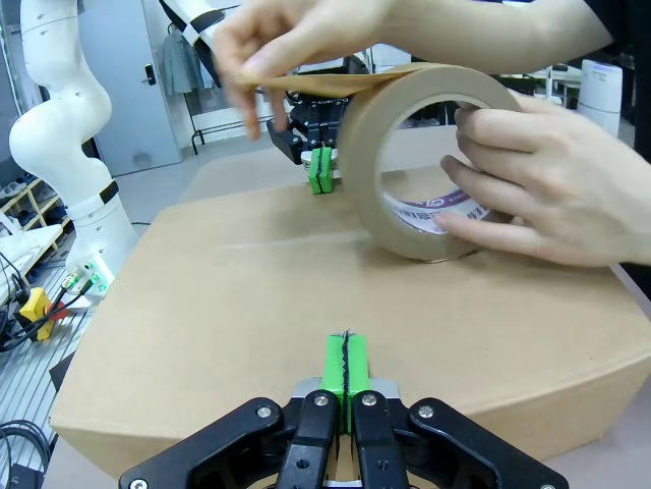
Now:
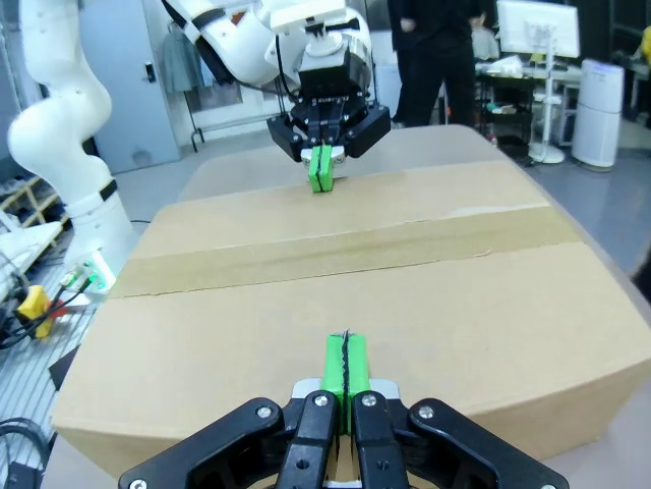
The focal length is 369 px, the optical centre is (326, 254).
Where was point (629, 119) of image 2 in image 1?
[628, 119]
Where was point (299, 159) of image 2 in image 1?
[299, 161]
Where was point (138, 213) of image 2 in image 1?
[139, 215]
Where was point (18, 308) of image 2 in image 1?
[19, 310]
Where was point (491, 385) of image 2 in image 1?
[491, 384]
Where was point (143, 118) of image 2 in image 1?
[144, 120]
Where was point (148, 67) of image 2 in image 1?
[147, 69]
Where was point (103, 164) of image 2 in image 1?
[103, 166]
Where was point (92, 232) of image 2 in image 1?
[93, 234]
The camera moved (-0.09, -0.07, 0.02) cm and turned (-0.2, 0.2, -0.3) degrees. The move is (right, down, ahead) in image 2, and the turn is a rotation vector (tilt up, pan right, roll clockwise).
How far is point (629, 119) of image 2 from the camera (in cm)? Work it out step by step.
Match in image 1: (628, 119)
Lens distortion: too large to triangulate
Estimated depth ≈ 353.6 cm
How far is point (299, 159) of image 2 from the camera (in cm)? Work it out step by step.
Match in image 1: (299, 161)
Lens distortion: small
With the camera's turn undone = (299, 161) rotated by (0.2, -0.2, 0.3) degrees = (298, 159)
Parallax in x = 298 - 299 = -1 px, too small to triangulate
Estimated depth ≈ 34.3 cm
